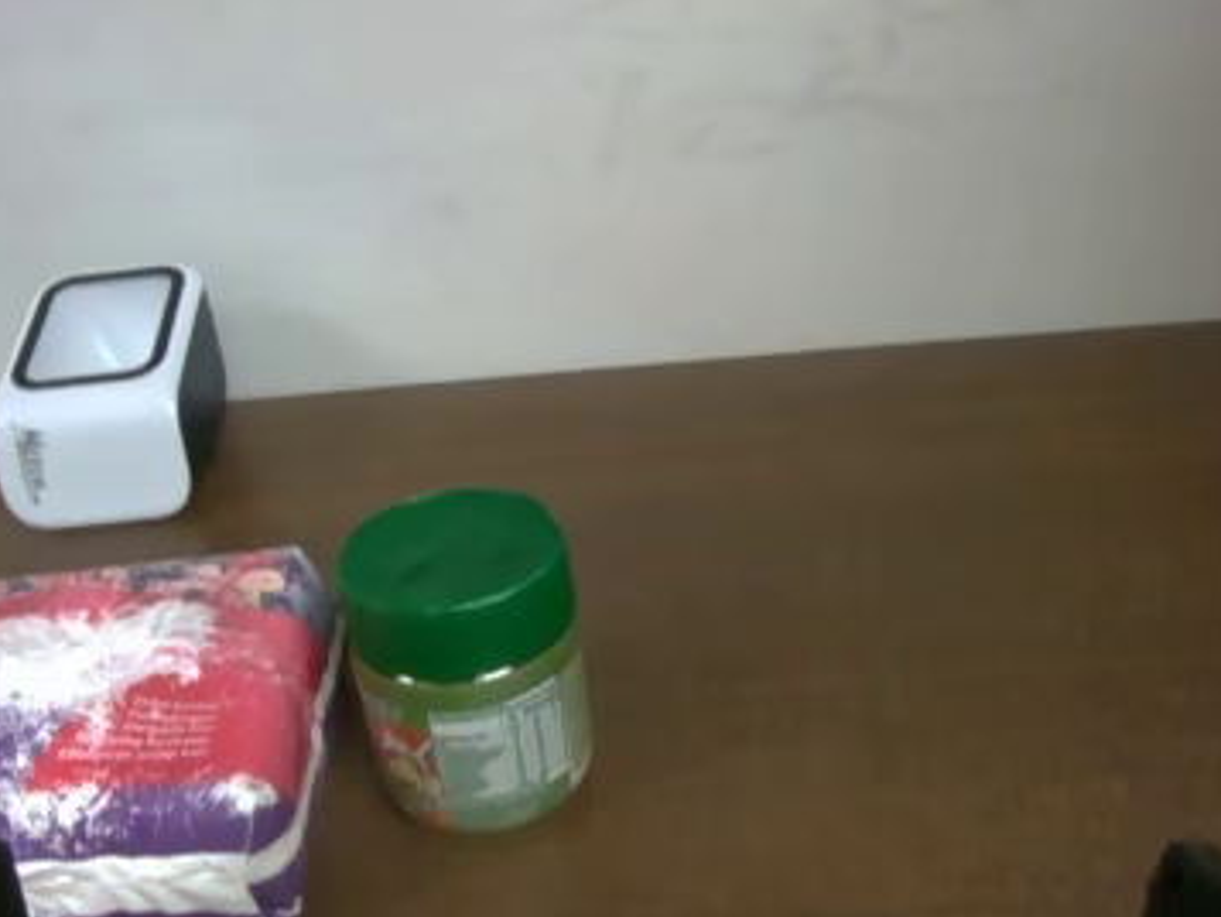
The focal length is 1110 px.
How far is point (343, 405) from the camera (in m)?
0.623
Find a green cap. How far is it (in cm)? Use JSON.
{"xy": [456, 576], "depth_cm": 30.2}
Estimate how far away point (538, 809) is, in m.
0.330
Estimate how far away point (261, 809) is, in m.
0.285
